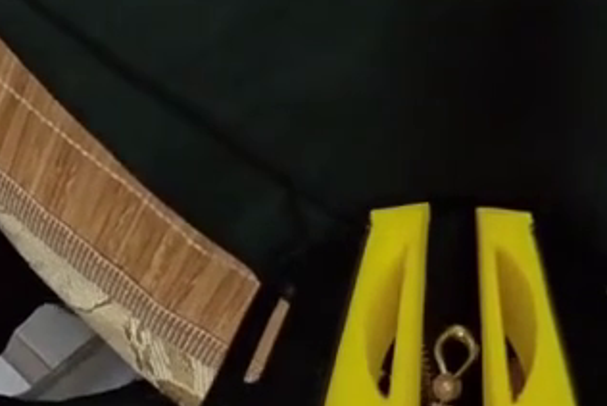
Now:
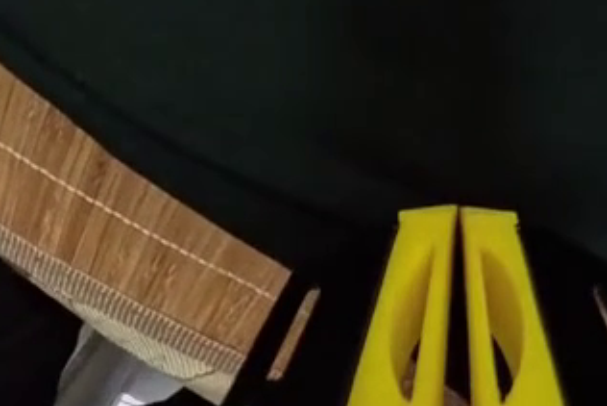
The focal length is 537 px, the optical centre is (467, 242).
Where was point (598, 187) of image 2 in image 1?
[455, 38]
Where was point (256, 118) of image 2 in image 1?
out of view
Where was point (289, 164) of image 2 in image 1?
[154, 21]
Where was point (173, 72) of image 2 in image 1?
out of view
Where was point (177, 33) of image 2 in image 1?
out of view
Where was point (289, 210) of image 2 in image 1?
[153, 71]
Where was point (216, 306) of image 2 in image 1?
[101, 202]
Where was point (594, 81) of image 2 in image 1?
out of view
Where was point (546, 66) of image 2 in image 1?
out of view
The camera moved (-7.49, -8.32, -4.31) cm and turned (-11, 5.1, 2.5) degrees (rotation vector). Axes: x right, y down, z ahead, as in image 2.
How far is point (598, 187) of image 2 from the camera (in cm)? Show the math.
Same point in image 1: (455, 38)
Lens distortion: too large to triangulate
Estimated depth ≈ 20.7 cm
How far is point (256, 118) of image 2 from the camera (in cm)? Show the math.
Same point in image 1: out of view, so can't triangulate
Estimated depth ≈ 18.1 cm
